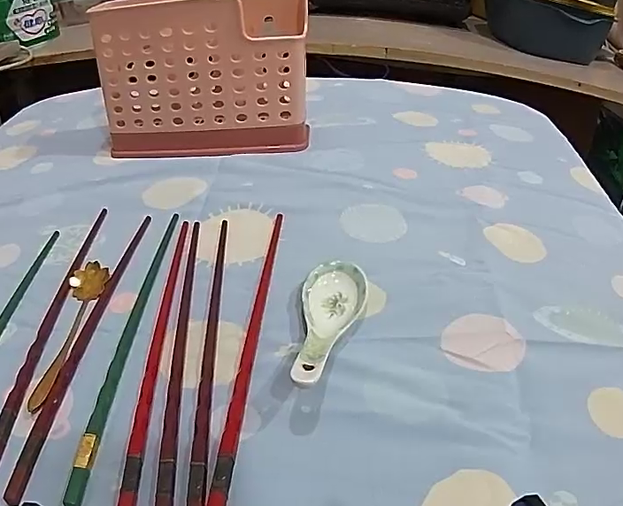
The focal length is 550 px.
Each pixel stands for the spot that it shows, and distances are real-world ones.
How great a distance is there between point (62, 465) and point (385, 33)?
0.762m

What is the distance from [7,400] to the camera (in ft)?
0.827

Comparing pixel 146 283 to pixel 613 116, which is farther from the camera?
pixel 613 116

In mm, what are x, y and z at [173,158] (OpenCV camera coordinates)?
(-123, -88, 484)

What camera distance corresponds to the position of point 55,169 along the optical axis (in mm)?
486

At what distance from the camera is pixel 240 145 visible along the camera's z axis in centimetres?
49.2

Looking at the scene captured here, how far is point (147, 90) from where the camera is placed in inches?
18.15

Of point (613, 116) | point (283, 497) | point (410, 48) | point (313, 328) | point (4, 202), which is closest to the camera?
point (283, 497)

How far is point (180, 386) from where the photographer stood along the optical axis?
26.7 cm

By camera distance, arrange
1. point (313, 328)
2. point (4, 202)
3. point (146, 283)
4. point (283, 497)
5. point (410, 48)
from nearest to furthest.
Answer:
1. point (283, 497)
2. point (313, 328)
3. point (146, 283)
4. point (4, 202)
5. point (410, 48)

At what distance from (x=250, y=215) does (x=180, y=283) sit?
85mm

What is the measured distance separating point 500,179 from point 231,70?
0.811 feet

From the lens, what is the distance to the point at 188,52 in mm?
438

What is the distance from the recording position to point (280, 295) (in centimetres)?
32.8

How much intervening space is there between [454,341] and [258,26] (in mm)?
346

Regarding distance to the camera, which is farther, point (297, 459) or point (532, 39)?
point (532, 39)

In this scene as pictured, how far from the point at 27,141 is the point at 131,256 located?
308mm

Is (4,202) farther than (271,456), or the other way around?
(4,202)

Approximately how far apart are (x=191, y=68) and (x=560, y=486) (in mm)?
411

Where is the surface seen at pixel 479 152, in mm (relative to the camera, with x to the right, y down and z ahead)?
(160, -100, 507)

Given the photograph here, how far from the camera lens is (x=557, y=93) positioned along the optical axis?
0.790 metres

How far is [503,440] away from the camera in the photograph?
0.241 meters

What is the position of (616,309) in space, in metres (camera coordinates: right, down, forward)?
(0.203, 0.029, 0.325)
